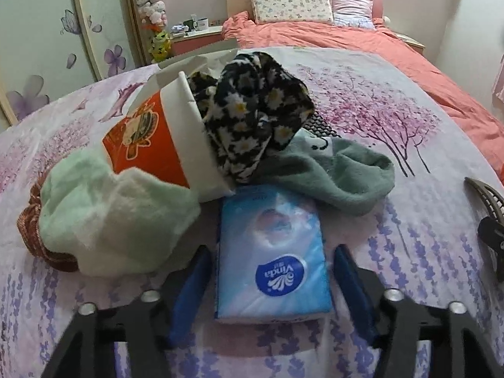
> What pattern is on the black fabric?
It has a pattern of white daisies with yellow centres.
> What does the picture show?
A robot gripper reaches toward a pack of tissues beside a paper food container and some bunched fabric items on a printed cloth, with a bed in the background.
> Which is at less depth: the blue Vinda tissue pack located at (x=273, y=250) or the grey-green sock located at (x=336, y=178)?
blue Vinda tissue pack
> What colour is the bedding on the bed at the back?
Coral orange
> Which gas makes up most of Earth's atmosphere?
Nitrogen
> More than 9.6 centimetres wide: is that true of the blue Vinda tissue pack located at (x=273, y=250)?
No.
